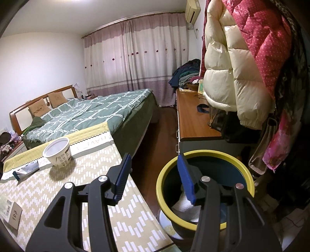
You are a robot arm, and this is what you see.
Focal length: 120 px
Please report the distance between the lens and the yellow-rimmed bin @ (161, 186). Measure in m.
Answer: approximately 0.237 metres
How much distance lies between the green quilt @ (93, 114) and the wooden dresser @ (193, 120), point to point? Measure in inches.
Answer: approximately 41.5 inches
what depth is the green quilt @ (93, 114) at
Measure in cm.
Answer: approximately 121.9 centimetres
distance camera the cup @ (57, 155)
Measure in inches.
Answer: approximately 8.4 inches
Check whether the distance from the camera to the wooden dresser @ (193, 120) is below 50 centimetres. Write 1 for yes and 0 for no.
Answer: 0
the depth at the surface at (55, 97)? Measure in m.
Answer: approximately 1.882 metres
